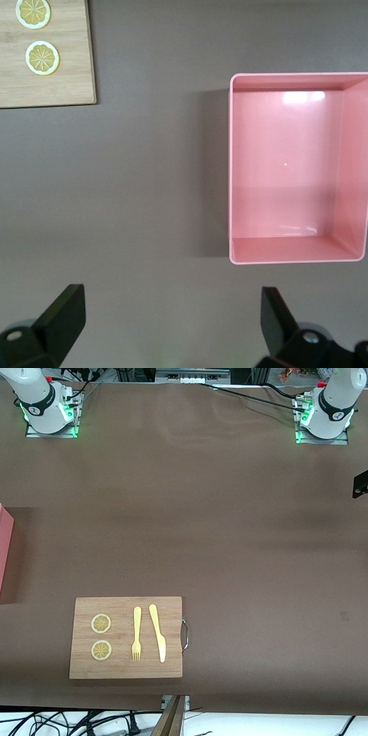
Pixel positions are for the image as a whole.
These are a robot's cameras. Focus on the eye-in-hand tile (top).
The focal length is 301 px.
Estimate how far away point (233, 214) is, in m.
0.62
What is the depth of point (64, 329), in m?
0.12
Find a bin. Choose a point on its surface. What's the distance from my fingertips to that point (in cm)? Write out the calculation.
Where the fingertips would meet: at (175, 292), depth ≈ 16.4 cm
Bin: at (299, 168), depth ≈ 60.0 cm
Forward = object depth − fingertip depth = 60.0 − 16.4 = 43.6 cm
Right of the fingertips ≈ 21.9 cm
Down from the fingertips ≈ -8.9 cm
Total distance = √(forward² + right² + down²) = √(43.6² + 21.9² + (-8.9)²) = 49.6 cm
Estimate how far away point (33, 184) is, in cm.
59.9
